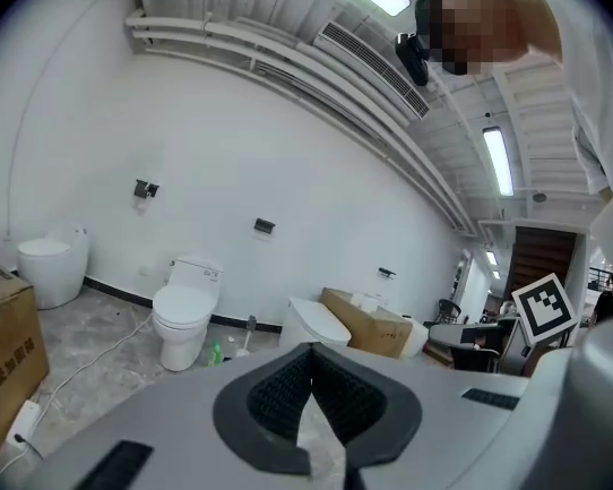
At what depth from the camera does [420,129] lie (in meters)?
1.796

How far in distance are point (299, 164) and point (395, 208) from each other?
1.505m

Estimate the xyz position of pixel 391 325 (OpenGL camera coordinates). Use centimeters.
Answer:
(68.0, -63.0, -118.8)

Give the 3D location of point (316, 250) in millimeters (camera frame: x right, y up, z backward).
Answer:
(104, -61, -1854)

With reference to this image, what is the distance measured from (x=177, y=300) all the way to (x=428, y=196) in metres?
3.630

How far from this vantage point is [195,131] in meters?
1.273

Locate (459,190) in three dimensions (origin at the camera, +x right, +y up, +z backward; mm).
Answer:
(2644, 1001, -2349)

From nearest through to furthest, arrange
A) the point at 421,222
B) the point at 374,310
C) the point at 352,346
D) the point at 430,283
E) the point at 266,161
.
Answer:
the point at 352,346 → the point at 374,310 → the point at 266,161 → the point at 421,222 → the point at 430,283

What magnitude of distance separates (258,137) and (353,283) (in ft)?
6.413

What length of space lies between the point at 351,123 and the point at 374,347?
2405 millimetres

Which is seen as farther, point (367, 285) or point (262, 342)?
point (367, 285)

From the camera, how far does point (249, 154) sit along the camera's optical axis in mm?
1499

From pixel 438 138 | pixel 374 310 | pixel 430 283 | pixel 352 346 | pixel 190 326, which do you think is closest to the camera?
pixel 190 326

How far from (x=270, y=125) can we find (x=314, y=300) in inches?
76.30

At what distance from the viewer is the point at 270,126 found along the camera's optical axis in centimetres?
154.6

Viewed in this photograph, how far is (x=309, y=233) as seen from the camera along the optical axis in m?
1.809

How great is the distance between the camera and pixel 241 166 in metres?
1.483

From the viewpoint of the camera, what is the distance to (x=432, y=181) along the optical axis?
213.4 cm

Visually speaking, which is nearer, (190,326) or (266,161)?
(190,326)

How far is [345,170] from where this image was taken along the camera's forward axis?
6.301 feet

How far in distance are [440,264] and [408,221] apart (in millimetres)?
1534

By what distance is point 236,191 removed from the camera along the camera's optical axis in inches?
58.71
